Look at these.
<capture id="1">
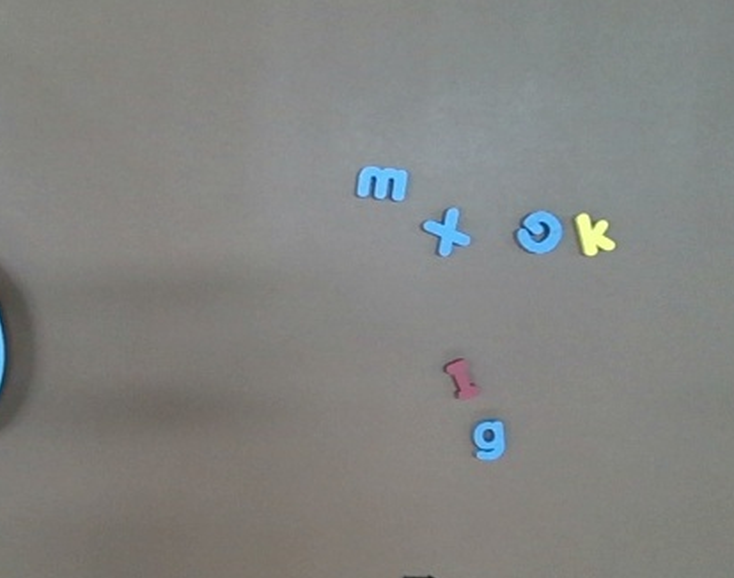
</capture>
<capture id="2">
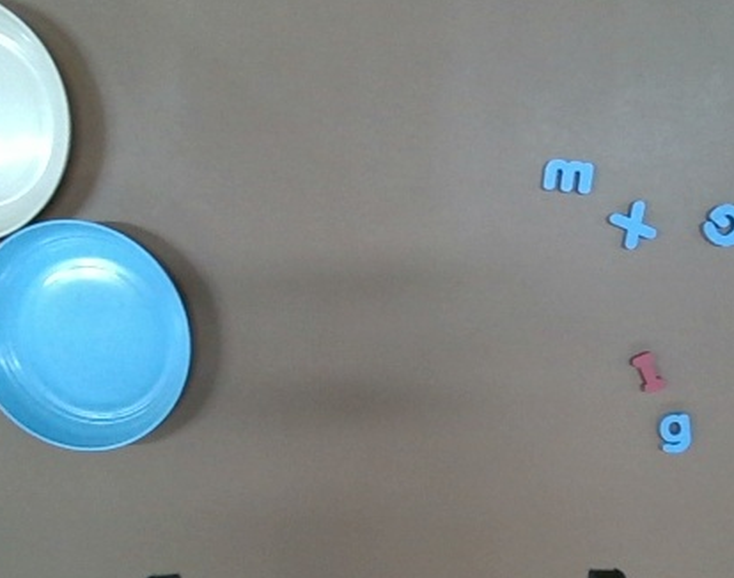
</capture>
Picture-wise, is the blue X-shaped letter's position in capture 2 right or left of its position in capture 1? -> right
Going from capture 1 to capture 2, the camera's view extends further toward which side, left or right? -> left
